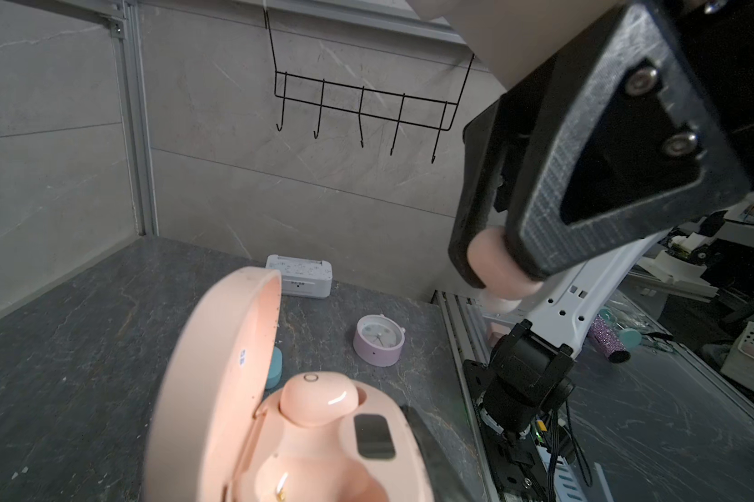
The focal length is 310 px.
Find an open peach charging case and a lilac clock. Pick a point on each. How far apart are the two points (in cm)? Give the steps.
Open peach charging case: at (322, 477), depth ≈ 6.3 cm
Lilac clock: at (379, 339), depth ≈ 52.5 cm
Difference in the image plane ≈ 11.7 cm
Depth difference = 52.5 - 6.3 = 46.2 cm
Straight-line distance = √(difference in the image plane² + depth difference²) = √(11.7² + 46.2²) = 47.7 cm
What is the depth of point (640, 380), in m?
0.589
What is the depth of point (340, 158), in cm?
65.4
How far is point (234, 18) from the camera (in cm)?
57.6
